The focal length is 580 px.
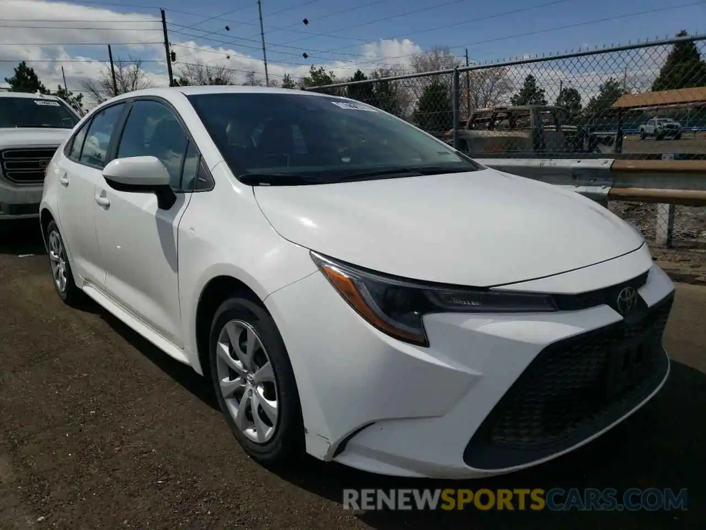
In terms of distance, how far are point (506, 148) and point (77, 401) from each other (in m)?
5.59

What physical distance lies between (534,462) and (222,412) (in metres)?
1.51

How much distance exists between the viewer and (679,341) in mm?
3652

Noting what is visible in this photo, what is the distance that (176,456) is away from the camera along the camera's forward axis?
258cm

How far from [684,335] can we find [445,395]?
8.62ft

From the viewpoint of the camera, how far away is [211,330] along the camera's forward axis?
257cm

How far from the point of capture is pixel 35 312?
15.0 ft

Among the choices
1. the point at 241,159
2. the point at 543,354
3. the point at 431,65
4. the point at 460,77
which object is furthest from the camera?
the point at 431,65

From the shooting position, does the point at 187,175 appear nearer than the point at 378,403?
No

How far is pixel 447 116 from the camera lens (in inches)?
271

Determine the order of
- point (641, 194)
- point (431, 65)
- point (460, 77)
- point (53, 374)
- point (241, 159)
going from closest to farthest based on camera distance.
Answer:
point (241, 159) → point (53, 374) → point (641, 194) → point (460, 77) → point (431, 65)

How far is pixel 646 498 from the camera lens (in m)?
2.24

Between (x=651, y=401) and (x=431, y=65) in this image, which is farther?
(x=431, y=65)

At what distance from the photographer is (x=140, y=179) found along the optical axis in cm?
270

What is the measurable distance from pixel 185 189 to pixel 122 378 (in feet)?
4.20

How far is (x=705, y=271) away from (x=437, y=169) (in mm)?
3215

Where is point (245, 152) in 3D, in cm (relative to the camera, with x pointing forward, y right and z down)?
(280, -52, -55)

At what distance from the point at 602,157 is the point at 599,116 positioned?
0.59 metres

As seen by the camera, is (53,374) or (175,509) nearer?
(175,509)

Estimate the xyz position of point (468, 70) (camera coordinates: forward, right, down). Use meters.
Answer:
(6.04, 1.20, -2.02)

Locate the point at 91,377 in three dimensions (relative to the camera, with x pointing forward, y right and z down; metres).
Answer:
(3.39, -1.53, 0.66)

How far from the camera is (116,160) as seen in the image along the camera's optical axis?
9.11ft

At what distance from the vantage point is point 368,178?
2768 millimetres
